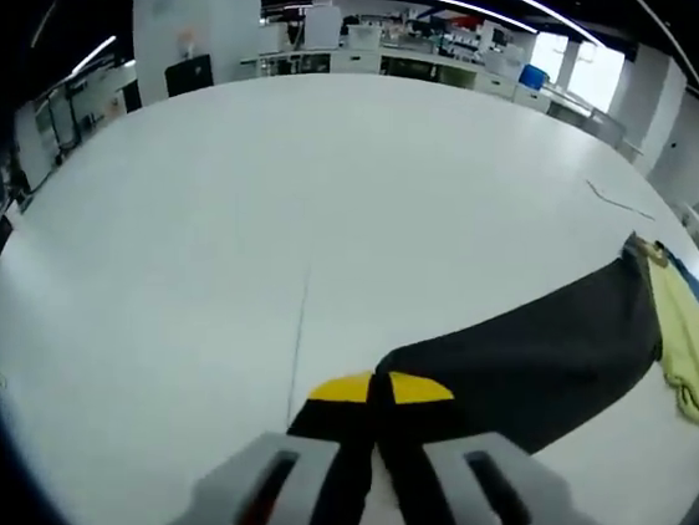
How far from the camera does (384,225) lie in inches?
8.26

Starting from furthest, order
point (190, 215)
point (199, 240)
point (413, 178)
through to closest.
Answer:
point (413, 178) → point (190, 215) → point (199, 240)

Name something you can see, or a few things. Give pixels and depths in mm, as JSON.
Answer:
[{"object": "dark sleeve", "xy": [540, 357], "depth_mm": 121}, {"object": "white table", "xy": [341, 183], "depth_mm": 250}]

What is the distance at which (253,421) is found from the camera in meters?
0.11

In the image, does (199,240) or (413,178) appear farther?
(413,178)

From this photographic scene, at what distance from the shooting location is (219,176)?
0.876 feet

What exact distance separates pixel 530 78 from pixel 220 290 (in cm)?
281.7

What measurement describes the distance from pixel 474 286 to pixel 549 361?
0.08 meters

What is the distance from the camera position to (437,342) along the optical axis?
0.14 m

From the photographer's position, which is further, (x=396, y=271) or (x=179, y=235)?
(x=179, y=235)

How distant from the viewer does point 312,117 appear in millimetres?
385

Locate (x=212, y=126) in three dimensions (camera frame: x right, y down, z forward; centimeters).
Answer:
(-26.4, -25.1, 39.2)

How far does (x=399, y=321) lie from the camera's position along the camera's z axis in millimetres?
154

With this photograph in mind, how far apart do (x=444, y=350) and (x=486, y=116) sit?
1.881 ft

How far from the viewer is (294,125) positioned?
0.36m

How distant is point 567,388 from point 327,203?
0.24m

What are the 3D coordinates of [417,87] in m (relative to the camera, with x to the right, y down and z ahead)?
(0.173, -0.484, 0.588)

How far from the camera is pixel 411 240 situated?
0.655ft
